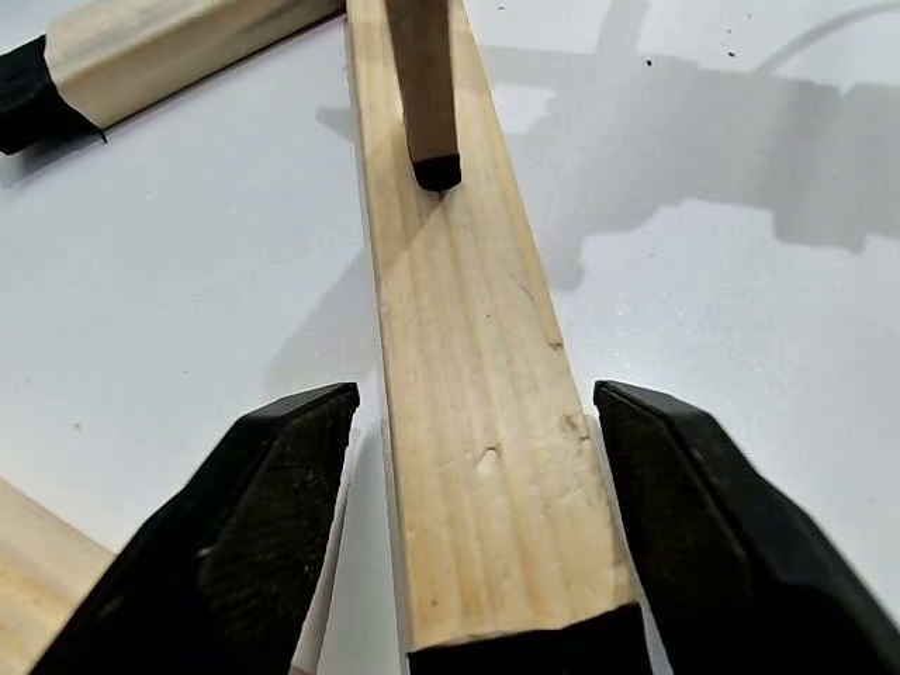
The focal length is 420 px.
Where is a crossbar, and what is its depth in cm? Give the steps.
Pixel: (421, 85)
Edge pixels: (400, 97), (452, 93)
Apparent span = √((452 - 400)² + (97 - 93)²) = 52 px
Physical span ≈ 1.2 cm
Distance from the camera = focal length · physical span / apparent span = 420 · 1.2 / 52 = 9.7 cm
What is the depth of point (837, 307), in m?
0.113
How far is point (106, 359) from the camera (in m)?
0.126
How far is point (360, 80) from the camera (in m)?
0.130
